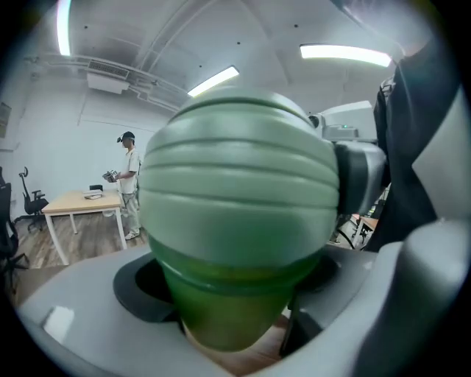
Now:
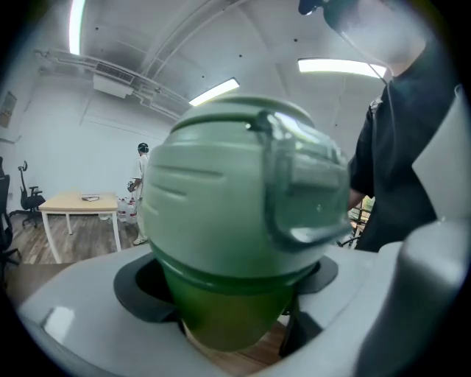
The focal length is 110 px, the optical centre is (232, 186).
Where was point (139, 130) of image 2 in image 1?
[137, 125]
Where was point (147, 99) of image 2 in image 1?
[144, 92]
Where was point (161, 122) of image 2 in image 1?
[159, 115]
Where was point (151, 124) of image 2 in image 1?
[150, 117]
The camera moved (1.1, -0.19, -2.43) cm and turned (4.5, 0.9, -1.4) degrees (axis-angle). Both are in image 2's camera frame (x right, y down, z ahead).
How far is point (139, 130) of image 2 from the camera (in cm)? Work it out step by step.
In image 1: (137, 125)
Lens distortion: too large to triangulate
Depth ≈ 222.5 cm
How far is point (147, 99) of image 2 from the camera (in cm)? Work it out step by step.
In image 1: (144, 92)
Lens distortion: too large to triangulate
Depth ≈ 182.6 cm
